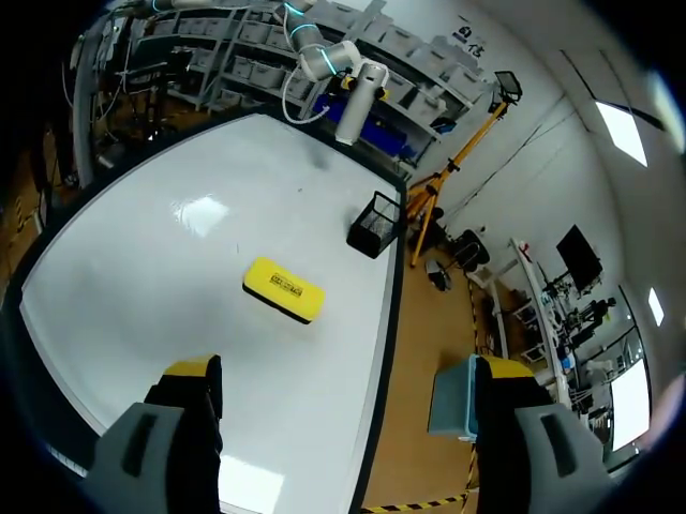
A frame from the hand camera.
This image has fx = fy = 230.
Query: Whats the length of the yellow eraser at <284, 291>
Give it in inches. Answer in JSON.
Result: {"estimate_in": 4.4}
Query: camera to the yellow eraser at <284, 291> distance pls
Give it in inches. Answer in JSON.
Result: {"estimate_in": 11.4}
